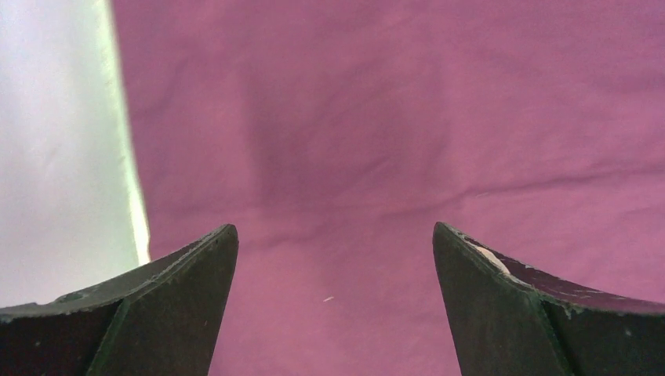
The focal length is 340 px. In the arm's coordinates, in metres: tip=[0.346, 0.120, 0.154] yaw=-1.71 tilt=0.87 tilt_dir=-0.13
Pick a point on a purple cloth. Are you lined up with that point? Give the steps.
Purple cloth: at (347, 121)
Where the gripper would land, going straight down: (337, 207)
Gap right in the image: about 0.009 m
Gap up in the image: about 0.075 m
Image right, in the arm's axes = (cos(yaw), sin(yaw)) = (cos(-1.71), sin(-1.71)) = (-0.139, -0.990)
Image up, in the arm's axes = (-sin(yaw), cos(yaw)) = (0.990, -0.139)
Move = gap right * image right + gap up * image up = 0.009 * (-0.139, -0.990) + 0.075 * (0.990, -0.139) = (0.073, -0.019) m
Target = tip + move = (0.346, 0.120) + (0.073, -0.019) = (0.419, 0.101) m
Length of the move = sqrt(0.073^2 + (-0.019)^2) = 0.075 m
Lined up (within 0.02 m)? 0.075 >= 0.02, so no
